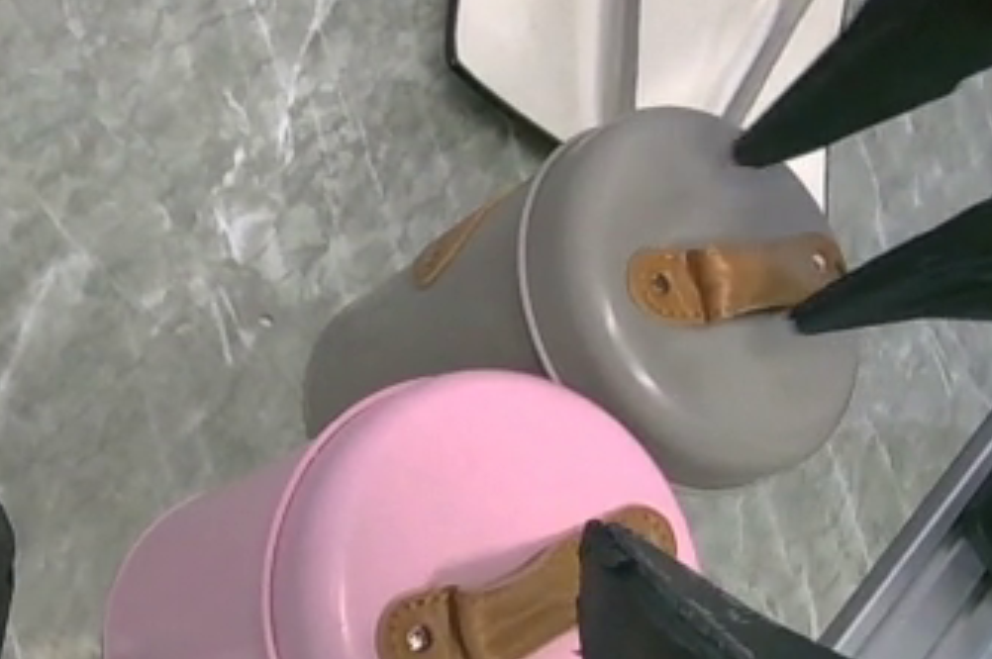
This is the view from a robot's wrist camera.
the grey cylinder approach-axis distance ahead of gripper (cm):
11.1
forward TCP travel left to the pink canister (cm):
3.3
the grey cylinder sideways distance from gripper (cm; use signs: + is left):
-10.6
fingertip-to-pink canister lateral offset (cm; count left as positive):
-0.5
